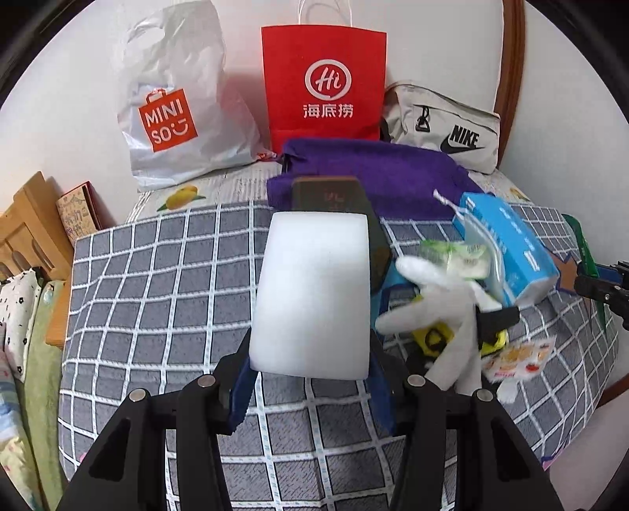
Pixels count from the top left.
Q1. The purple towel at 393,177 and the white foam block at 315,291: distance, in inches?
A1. About 14.1 in

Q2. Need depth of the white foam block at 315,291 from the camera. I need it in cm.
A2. About 10.1 cm

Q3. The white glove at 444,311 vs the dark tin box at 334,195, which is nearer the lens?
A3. The white glove

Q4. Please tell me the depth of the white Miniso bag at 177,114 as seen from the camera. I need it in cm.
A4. About 26.4 cm

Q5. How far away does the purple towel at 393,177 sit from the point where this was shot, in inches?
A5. About 14.9 in

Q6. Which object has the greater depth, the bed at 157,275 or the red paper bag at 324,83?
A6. The red paper bag

